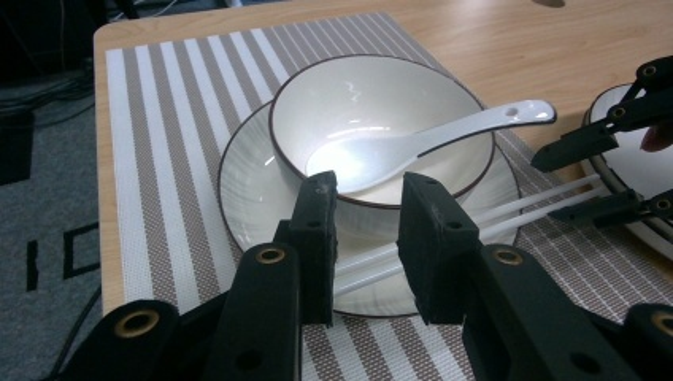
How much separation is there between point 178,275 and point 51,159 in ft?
3.777

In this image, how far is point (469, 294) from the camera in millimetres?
77

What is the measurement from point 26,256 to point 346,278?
1033 mm

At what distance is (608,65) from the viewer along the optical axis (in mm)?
368

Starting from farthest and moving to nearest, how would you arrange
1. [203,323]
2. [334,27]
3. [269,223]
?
[334,27], [269,223], [203,323]

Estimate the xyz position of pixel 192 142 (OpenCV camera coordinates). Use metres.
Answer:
(-0.108, -0.037, 0.258)

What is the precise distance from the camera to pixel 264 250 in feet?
0.239

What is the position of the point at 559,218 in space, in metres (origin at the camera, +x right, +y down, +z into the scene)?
(0.125, 0.015, 0.192)

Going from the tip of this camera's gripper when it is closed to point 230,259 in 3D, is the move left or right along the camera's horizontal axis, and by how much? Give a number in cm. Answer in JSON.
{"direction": "left", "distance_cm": 7.2}

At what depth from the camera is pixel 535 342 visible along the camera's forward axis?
50 mm

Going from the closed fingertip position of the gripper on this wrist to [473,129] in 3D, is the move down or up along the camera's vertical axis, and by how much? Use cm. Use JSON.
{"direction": "up", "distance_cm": 3.9}

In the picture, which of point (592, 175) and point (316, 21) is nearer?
point (592, 175)

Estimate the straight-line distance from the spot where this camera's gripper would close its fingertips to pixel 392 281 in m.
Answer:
0.087

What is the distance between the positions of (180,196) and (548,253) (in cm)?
24.2

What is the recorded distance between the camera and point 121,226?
0.211 metres

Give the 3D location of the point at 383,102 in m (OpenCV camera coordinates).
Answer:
(0.030, -0.057, 0.220)

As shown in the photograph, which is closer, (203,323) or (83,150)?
(203,323)

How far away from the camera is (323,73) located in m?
0.203

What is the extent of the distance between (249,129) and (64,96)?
4.392 feet

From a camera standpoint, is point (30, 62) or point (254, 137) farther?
point (30, 62)

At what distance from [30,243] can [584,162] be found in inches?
45.30

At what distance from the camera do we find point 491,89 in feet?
1.069

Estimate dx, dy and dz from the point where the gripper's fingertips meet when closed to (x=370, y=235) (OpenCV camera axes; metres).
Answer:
(0.007, 0.014, 0.054)

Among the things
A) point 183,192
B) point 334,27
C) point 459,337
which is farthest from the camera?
point 334,27

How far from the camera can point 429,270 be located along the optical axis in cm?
8.1

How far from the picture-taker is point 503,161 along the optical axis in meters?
0.221

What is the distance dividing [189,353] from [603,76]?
17.55 inches
